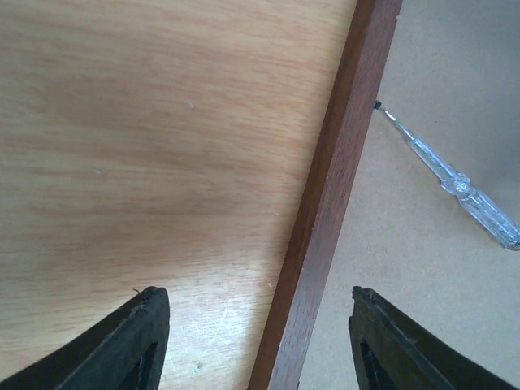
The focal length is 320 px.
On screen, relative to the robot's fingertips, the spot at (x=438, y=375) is lower.
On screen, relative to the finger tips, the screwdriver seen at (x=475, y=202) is higher.
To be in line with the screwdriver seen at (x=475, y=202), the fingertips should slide 127 mm to the right.
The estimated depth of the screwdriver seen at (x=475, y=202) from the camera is 187 mm.
